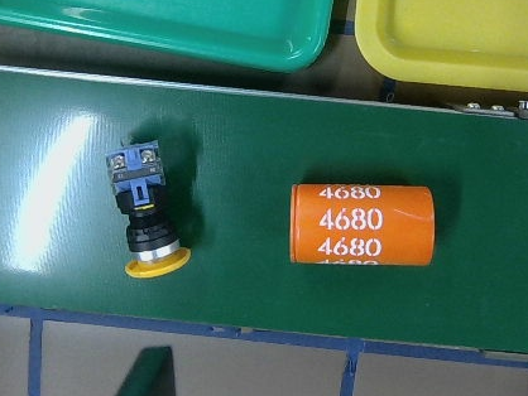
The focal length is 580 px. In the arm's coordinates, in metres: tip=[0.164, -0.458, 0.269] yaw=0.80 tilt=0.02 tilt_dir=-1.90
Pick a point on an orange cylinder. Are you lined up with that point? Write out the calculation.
Orange cylinder: pixel (344, 223)
Going straight down, the gripper lands at: (333, 220)
Error right in the image ≈ 0.006 m
Error up in the image ≈ -0.003 m
Image right, in the arm's axes = (cos(yaw), sin(yaw)) = (cos(0.80), sin(0.80)) = (0.697, 0.717)
Image up, in the arm's axes = (-sin(yaw), cos(yaw)) = (-0.717, 0.697)
Move = error right * image right + error up * image up = 0.006 * (0.697, 0.717) + (-0.003) * (-0.717, 0.697) = (0.006, 0.002) m
Target = tip + move = (0.164, -0.458) + (0.006, 0.002) = (0.170, -0.456) m
Distance to move = sqrt(0.006^2 + 0.002^2) = 0.006 m
Lined up (within 0.02 m)? 0.006 < 0.02, so yes
